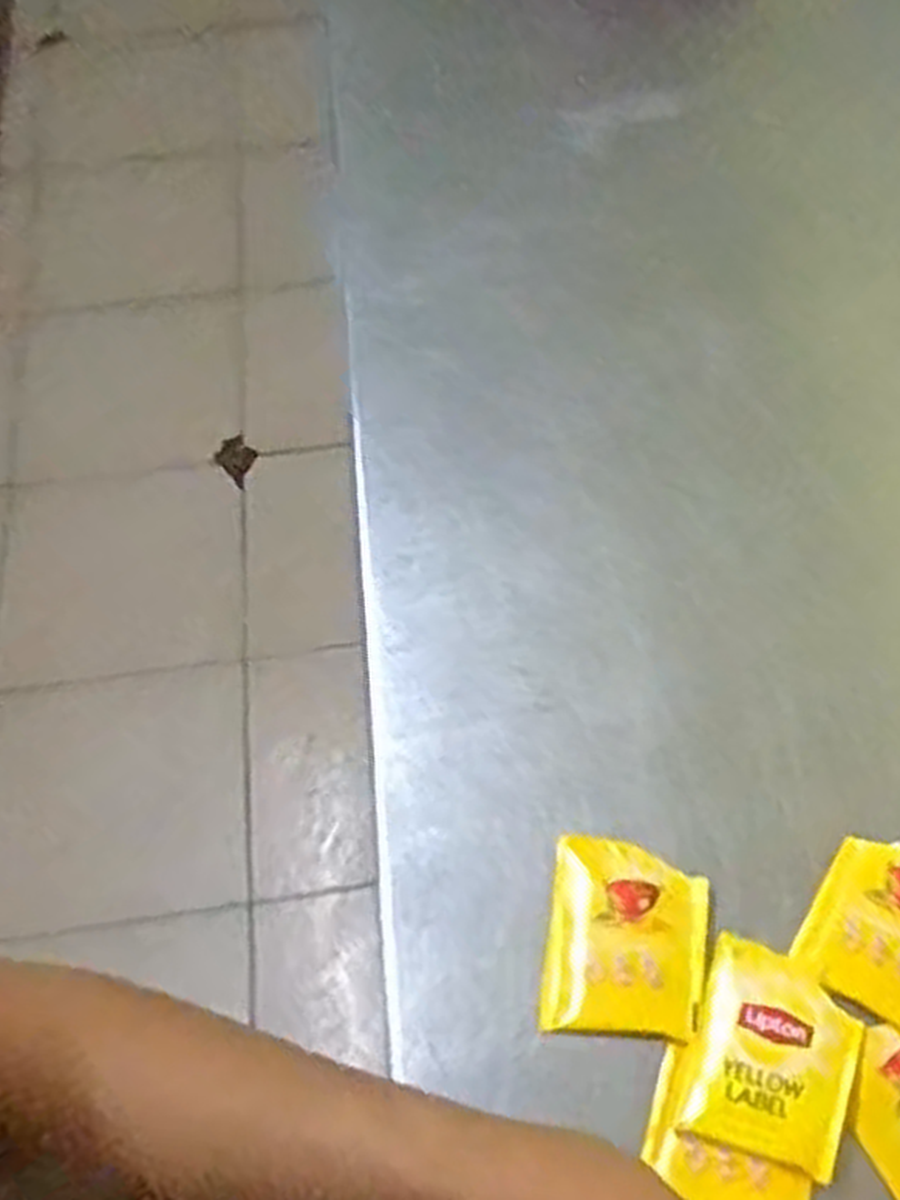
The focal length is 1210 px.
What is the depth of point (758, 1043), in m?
0.412
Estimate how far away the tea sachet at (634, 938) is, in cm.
43.9
